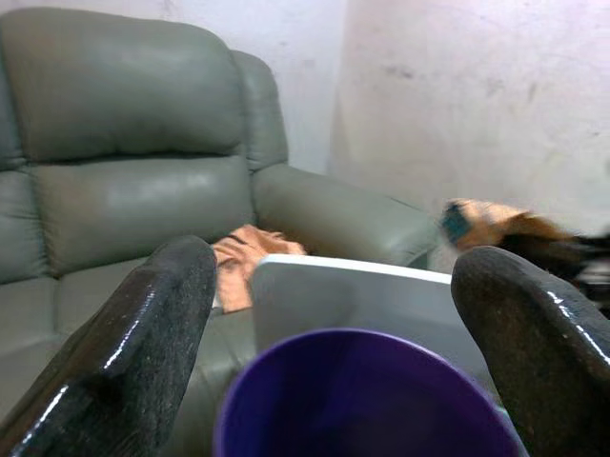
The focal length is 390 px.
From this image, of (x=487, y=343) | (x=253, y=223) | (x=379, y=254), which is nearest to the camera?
(x=487, y=343)

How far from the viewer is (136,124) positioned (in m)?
0.914

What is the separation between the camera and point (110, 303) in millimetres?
66

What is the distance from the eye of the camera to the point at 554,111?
90.7cm

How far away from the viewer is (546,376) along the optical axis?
2.65 inches

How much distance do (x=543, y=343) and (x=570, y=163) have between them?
1.015 meters

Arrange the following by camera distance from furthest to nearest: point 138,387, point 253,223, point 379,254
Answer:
point 253,223 > point 379,254 > point 138,387

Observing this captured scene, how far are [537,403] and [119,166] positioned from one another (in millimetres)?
1009

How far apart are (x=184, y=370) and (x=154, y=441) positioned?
0.014 m

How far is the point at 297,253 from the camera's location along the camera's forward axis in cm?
87.8

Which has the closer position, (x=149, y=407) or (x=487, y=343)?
(x=149, y=407)

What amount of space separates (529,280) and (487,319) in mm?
16

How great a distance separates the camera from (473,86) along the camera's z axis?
3.483 feet

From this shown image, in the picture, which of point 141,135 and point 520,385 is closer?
point 520,385

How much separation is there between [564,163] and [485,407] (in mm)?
736

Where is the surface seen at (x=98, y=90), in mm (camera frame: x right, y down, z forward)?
(-476, -309, 864)

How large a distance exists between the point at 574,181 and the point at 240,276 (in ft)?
2.620

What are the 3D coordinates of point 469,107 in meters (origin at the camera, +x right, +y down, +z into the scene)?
(0.451, -0.339, 1.079)

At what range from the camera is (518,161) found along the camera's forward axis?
0.984 meters

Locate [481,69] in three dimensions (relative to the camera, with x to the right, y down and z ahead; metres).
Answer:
(0.467, -0.429, 1.036)

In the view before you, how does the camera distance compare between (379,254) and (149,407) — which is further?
(379,254)

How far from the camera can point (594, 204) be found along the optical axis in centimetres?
86.3

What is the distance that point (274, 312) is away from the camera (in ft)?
1.851
